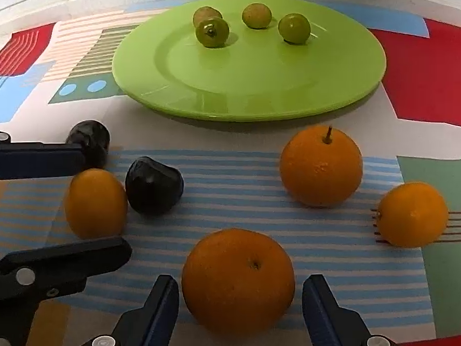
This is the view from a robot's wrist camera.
(1) How wide must the gripper open to fit around the larger orange at (236, 276), in meters? Tell me briefly.
Solution: Approximately 0.040 metres.
(2) How far is the smaller orange at (95, 197) from where the picture was taken, in meters? Answer in a sentence.
Solution: It's roughly 0.132 metres from the lens.
